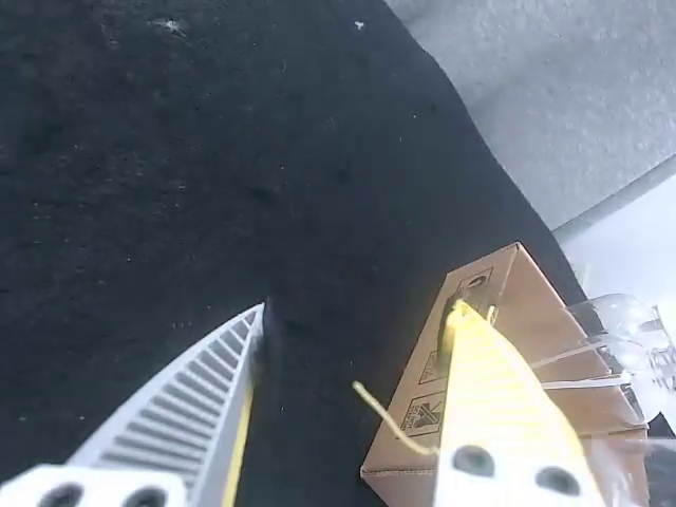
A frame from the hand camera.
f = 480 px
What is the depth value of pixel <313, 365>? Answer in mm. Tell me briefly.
Close to 206 mm.
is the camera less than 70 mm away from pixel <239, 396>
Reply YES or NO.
NO.
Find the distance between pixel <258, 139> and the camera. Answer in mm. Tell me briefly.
Approximately 231 mm.
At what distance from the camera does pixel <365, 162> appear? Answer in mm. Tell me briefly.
About 286 mm from the camera.
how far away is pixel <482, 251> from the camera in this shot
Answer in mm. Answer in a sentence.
Its depth is about 340 mm.
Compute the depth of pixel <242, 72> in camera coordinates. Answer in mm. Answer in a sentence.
That's 241 mm.
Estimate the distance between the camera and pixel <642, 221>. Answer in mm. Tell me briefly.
Estimated at 523 mm.
